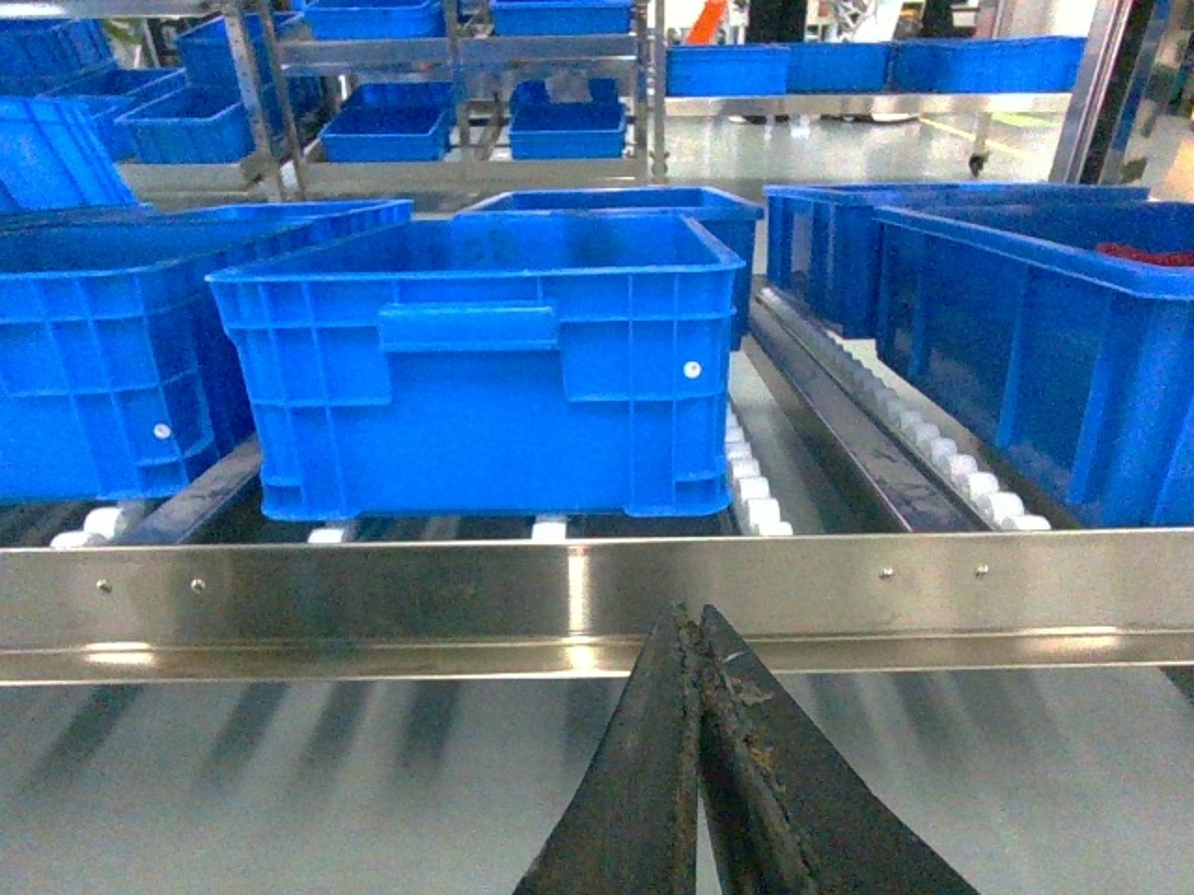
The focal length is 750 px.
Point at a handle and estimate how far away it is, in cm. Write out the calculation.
Pixel: (413, 327)
Opposite edges: (379, 328), (556, 328)
Apparent size = 556 - 379 = 177 px
True size ≈ 10.2 cm
Depth = focal length * true size / apparent size = 750 * 10.2 / 177 = 43.2 cm
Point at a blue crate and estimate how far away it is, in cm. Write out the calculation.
Pixel: (519, 364)
Opposite edges: (242, 368), (725, 363)
Apparent size = sqrt((725 - 242)^2 + (368 - 363)^2) = 483 px
True size ≈ 29.7 cm
Depth = focal length * true size / apparent size = 750 * 29.7 / 483 = 46.1 cm
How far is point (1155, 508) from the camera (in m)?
0.452
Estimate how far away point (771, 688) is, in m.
0.081
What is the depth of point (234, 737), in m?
0.762
